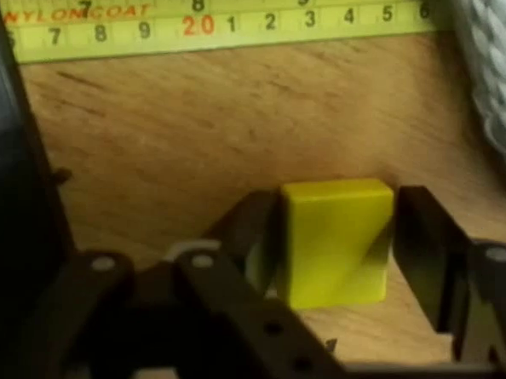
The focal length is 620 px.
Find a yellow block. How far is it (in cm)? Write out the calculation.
Pixel: (337, 209)
Endpoints: (332, 305), (338, 181)
Span in pixels = √((338 - 332)² + (305 - 181)²) = 124 px
True span ≈ 3.3 cm
Depth = focal length × true span / span in pixels = 620 × 3.3 / 124 = 16.5 cm
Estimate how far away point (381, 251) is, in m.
0.159
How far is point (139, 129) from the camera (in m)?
0.148
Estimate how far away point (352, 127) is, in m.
0.159
